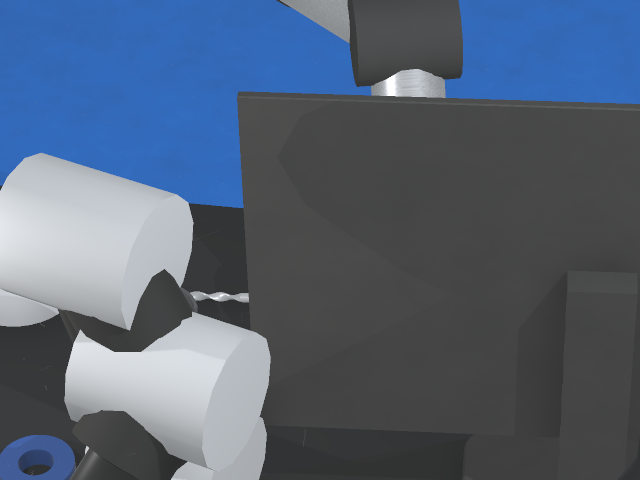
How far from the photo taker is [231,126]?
12.963 feet

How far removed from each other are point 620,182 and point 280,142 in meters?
0.26

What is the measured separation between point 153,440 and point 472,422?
15.29 inches

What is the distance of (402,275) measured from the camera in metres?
2.09

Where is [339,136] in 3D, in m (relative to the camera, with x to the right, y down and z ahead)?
(0.015, -0.080, 2.003)

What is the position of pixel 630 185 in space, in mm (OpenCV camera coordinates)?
(240, -42, 2011)

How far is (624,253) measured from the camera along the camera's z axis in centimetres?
205.6

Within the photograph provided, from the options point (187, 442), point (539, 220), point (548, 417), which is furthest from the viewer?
point (548, 417)

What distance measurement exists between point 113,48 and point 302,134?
2139 millimetres

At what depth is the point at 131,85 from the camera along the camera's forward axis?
403.5 cm

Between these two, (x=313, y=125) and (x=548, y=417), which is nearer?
(x=313, y=125)

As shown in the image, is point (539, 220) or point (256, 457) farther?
point (256, 457)

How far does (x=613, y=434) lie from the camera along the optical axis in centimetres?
215.1

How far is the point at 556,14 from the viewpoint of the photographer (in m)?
4.15

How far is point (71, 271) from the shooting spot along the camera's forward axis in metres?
1.87

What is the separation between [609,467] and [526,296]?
0.18 m

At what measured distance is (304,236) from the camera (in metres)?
2.07

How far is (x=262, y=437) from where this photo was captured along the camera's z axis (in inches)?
86.16

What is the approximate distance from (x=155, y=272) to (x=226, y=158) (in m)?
2.00

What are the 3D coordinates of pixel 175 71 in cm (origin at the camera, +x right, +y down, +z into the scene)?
(-22.5, -26.3, 406.0)

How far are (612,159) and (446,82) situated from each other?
2.03m

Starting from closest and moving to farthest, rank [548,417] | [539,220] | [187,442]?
[187,442] < [539,220] < [548,417]
